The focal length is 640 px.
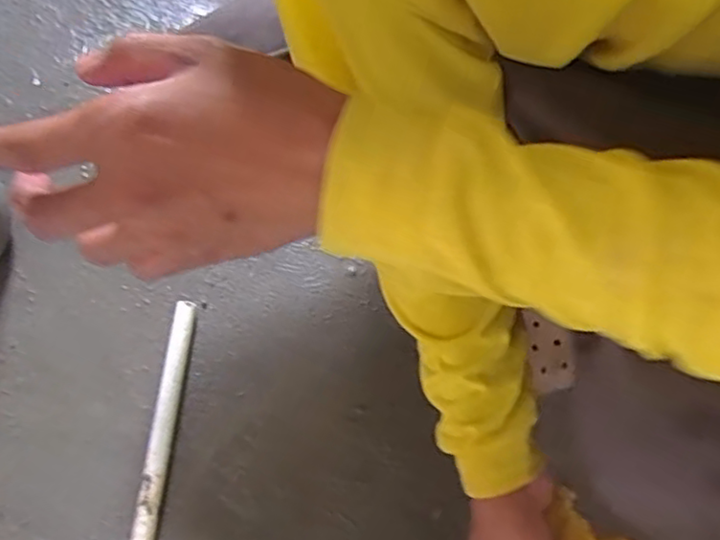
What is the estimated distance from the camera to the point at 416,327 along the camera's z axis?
1.451ft

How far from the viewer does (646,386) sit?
26.6 centimetres

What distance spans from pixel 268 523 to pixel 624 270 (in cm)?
47.1

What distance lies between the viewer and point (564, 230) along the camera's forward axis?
22.2 centimetres

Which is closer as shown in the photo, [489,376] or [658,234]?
[658,234]

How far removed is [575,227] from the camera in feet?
0.729

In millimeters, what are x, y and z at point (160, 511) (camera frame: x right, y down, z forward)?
(-183, 222, 560)

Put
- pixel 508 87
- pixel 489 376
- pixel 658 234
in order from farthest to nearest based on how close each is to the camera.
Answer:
pixel 489 376 > pixel 508 87 > pixel 658 234

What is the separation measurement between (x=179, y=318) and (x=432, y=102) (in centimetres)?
37.3

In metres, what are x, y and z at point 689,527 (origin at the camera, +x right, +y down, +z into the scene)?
(0.128, 0.102, 0.271)

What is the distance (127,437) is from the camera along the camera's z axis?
0.591 m

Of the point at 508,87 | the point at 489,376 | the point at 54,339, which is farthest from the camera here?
the point at 54,339

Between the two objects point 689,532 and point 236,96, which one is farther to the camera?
point 689,532

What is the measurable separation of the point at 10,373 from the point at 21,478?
0.101 m

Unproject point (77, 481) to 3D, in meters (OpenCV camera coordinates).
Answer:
(-0.268, 0.200, 0.569)

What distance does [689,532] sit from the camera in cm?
27.4

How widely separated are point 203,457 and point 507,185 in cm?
47.7

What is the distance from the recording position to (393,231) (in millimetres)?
235

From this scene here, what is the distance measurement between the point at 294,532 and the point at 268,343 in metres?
0.184

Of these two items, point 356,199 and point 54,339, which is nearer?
point 356,199

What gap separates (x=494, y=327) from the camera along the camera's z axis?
434 mm

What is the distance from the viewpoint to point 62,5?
29.94 inches

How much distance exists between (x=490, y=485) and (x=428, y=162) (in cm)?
29.9
